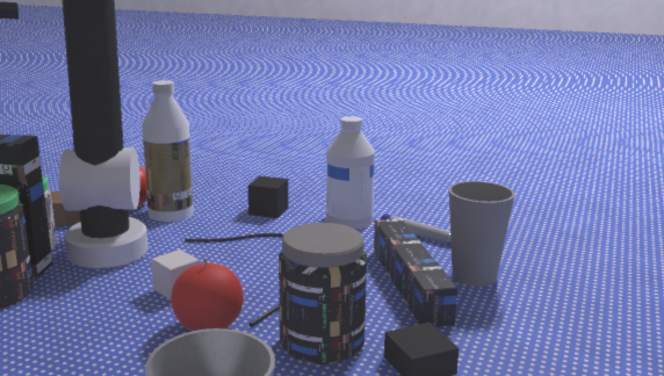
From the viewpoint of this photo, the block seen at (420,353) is 26.8 inches away.
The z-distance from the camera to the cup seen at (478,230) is 33.2 inches.
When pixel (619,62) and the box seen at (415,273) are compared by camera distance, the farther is pixel (619,62).
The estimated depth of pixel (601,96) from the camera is 75.5 inches.
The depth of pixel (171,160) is 40.4 inches.
